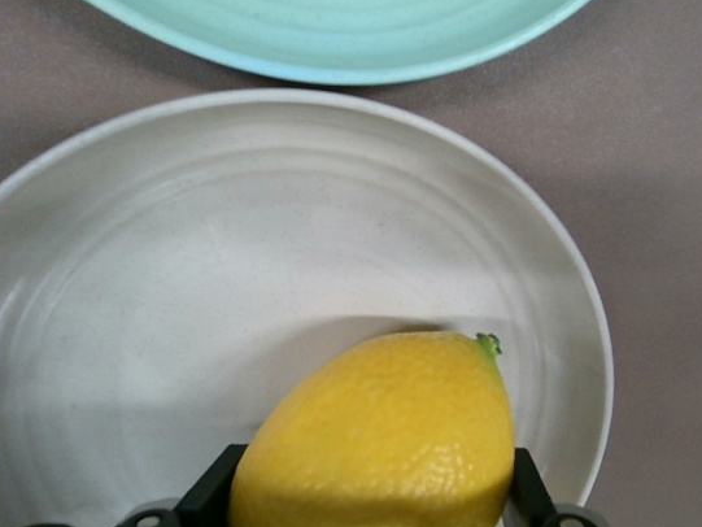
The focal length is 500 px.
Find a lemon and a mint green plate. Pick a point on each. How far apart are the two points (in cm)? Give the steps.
Lemon: pixel (371, 480), depth: about 11.9 cm
Mint green plate: pixel (299, 26), depth: about 12.9 cm
Offset across the image: about 11.5 cm
Depth offset = 12.9 - 11.9 = 1.0 cm
Total distance = sqrt(offset across the image^2 + depth offset^2) = sqrt(11.5^2 + 1.0^2) = 11.5 cm
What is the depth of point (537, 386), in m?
0.18
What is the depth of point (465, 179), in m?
0.14
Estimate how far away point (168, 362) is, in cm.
14.9
